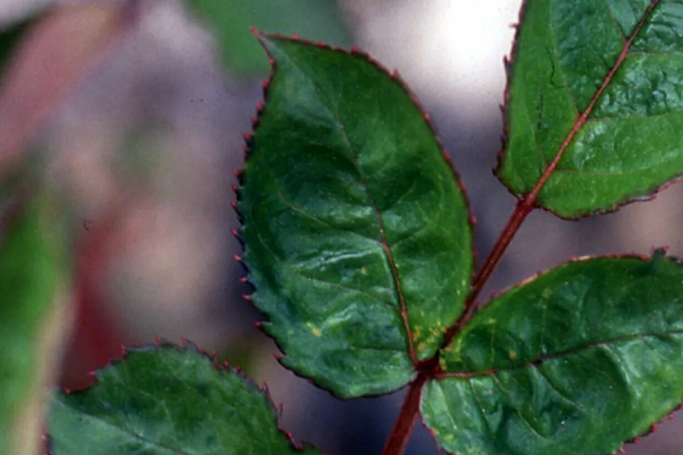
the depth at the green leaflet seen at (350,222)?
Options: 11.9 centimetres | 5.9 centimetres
11.9 centimetres
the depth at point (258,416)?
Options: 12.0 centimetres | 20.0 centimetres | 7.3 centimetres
12.0 centimetres
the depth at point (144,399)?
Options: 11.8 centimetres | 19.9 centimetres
11.8 centimetres
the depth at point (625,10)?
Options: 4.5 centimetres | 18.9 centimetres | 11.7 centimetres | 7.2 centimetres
11.7 centimetres
